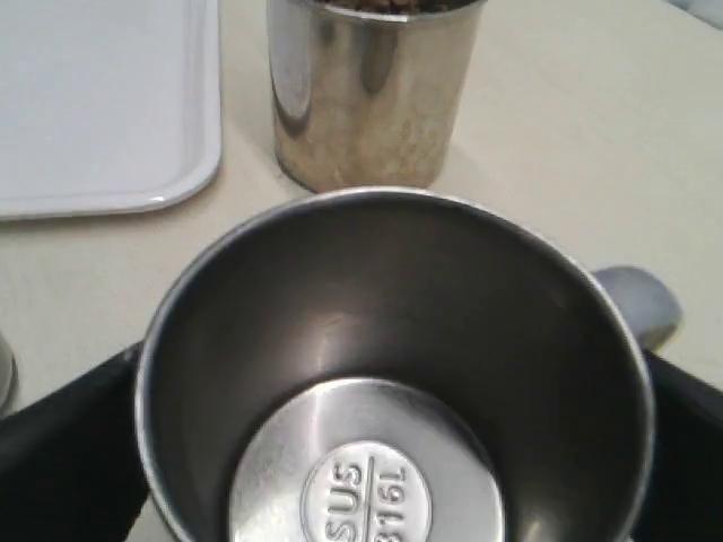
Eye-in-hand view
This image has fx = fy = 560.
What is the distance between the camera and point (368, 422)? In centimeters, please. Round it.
Depth: 13 cm.

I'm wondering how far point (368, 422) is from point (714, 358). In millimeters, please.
I'd say 141 mm.

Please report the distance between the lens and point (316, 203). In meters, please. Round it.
Point (316, 203) sits about 0.11 m away.

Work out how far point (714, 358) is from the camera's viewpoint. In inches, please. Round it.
Around 8 in.

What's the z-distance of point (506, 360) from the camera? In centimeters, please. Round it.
12 cm, roughly.

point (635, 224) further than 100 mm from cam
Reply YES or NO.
YES.

